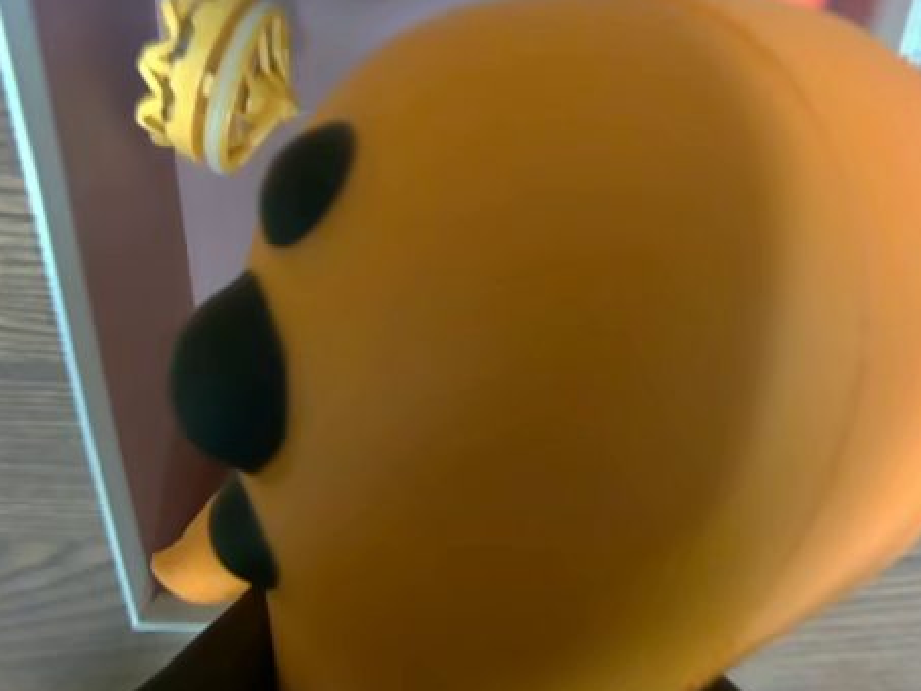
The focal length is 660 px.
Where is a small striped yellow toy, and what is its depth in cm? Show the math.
Location: (214, 68)
Endpoints: (145, 78), (289, 78)
Size in pixels = 289 - 145 = 144 px
Physical size ≈ 3.9 cm
Depth = focal length × physical size / size in pixels = 660 × 3.9 / 144 = 17.9 cm
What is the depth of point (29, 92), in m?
0.140
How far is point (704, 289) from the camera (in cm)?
5.0
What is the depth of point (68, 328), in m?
0.163
